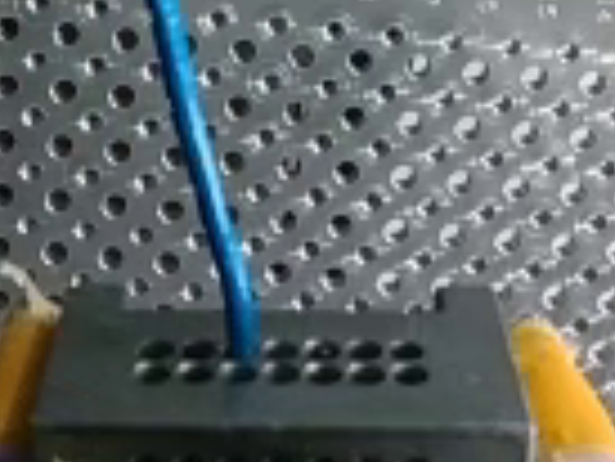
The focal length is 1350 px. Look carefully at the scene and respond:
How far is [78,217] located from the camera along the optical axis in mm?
473

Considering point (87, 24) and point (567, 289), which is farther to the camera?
point (567, 289)

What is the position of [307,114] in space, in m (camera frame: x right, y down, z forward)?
(0.000, -0.040, 0.462)

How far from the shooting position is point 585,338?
19.53 inches

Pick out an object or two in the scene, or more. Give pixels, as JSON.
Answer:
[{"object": "dark connector", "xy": [276, 428]}]

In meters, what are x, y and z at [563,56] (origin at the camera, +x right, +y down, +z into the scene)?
(0.087, -0.060, 0.461)

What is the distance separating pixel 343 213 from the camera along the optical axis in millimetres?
476

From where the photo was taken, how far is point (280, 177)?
1.542 ft

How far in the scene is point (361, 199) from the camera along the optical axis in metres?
0.474

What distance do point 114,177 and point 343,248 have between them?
0.085 metres

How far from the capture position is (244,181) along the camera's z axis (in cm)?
47.0

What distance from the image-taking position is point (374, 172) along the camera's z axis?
47.0cm

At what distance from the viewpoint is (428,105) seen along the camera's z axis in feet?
1.517

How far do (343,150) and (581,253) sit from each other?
93 mm

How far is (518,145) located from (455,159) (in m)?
0.022

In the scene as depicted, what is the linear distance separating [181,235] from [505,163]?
11.6 cm
